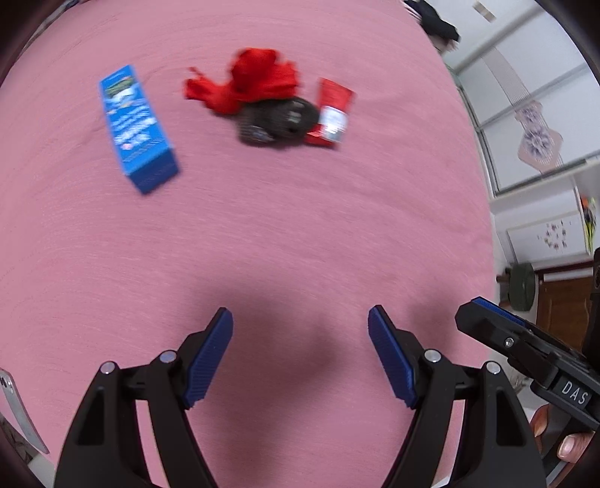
In this photo, of the red packet at column 332, row 112 and the dark crumpled wrapper at column 275, row 120, the more distant one is the red packet.
The pink bed at column 300, row 233 sits 21.0 centimetres from the camera.
Of point column 482, row 191 and the crumpled red wrapper at column 255, row 85, nearest the camera position is the crumpled red wrapper at column 255, row 85.
The camera is separated from the blue box at column 135, row 127 by 14.1 centimetres.
As for point column 444, row 363 and point column 477, row 195, the farther away is point column 477, row 195.
From the camera's viewpoint, the farther of point column 165, row 116 and point column 134, row 342 is point column 165, row 116.
